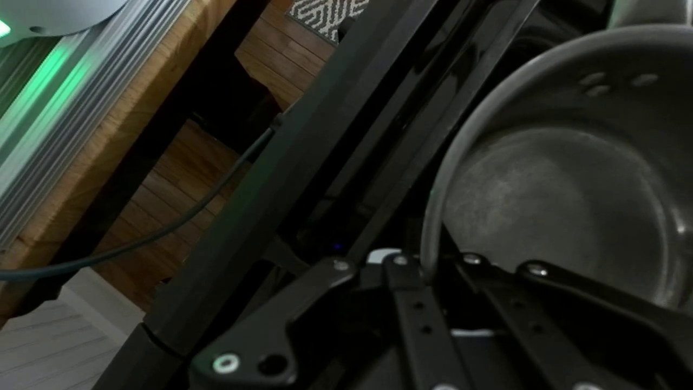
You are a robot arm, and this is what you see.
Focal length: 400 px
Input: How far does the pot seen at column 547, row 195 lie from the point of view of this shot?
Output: The pot seen at column 547, row 195 sits about 20.7 cm away.
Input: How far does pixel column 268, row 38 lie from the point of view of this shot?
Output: Pixel column 268, row 38 sits about 127.0 cm away.
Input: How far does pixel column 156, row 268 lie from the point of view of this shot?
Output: Pixel column 156, row 268 sits about 116.8 cm away.
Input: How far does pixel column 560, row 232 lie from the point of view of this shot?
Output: Pixel column 560, row 232 sits about 20.7 cm away.
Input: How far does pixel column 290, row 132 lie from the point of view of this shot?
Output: Pixel column 290, row 132 sits about 22.5 cm away.
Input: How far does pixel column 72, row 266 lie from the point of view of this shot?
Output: Pixel column 72, row 266 sits about 33.1 cm away.
